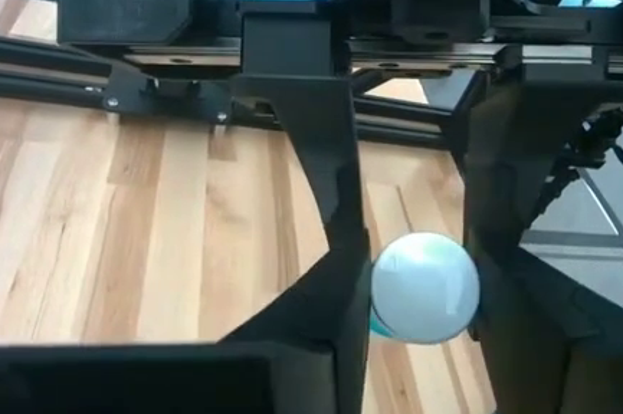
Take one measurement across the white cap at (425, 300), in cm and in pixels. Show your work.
Actual size ≈ 2.1 cm
Endpoints: (425, 233), (425, 342)
Size in the image = 342 − 233 = 109 px
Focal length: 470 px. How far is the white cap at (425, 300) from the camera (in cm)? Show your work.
Depth = focal length × actual size / size in the image = 470 × 2.1 / 109 = 9.1 cm
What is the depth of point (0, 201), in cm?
38.3
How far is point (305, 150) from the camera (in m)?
0.122
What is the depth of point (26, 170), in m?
0.411
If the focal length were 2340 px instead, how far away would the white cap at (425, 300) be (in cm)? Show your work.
Depth = focal length × actual size / size in the image = 2340 × 2.1 / 109 = 45.1 cm
